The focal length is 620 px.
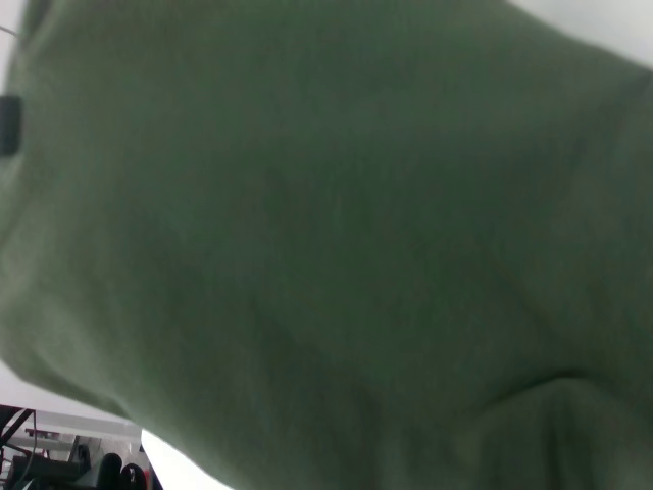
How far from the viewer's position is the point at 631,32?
270mm

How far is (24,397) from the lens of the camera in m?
0.743
